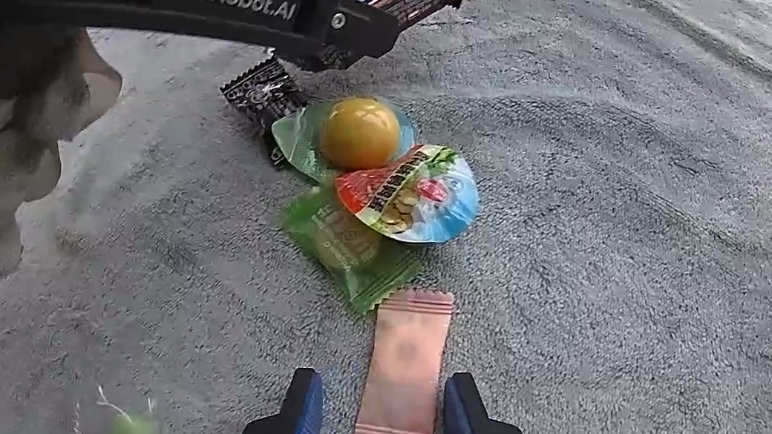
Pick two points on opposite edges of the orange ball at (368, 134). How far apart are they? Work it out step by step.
True size ≈ 2.9 cm
Edges: (318, 134), (400, 134)
Size in pixels = 400 - 318 = 82 px
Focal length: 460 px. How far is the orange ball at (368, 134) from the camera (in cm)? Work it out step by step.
Depth = focal length × true size / size in pixels = 460 × 2.9 / 82 = 16.3 cm
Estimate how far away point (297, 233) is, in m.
0.151
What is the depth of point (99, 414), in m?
0.137
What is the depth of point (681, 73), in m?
0.166
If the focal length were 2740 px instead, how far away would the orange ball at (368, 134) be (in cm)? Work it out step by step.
Depth = focal length × true size / size in pixels = 2740 × 2.9 / 82 = 96.9 cm
